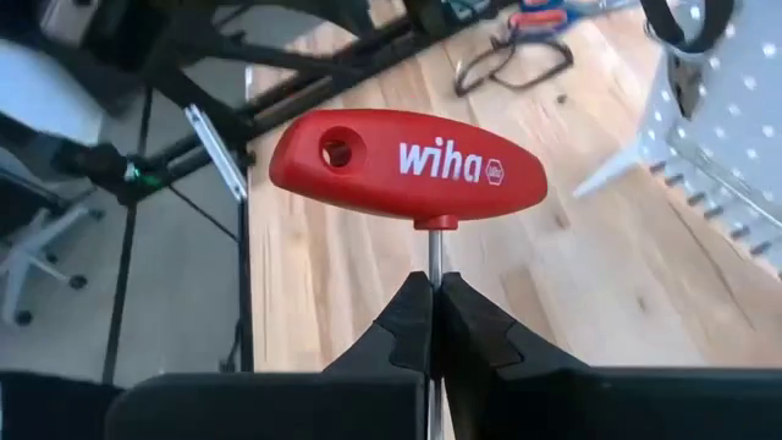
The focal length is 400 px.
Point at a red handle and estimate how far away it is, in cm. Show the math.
Location: (384, 163)
Opposite edges: (398, 217), (424, 115)
Size in the image = sqrt((424 - 398)^2 + (217 - 115)^2) = 105 px
Physical size ≈ 2.3 cm
Distance = focal length * physical size / size in the image = 400 * 2.3 / 105 = 8.8 cm
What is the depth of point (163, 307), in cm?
168.4
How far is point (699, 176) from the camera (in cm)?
31.5
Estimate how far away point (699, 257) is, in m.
0.351
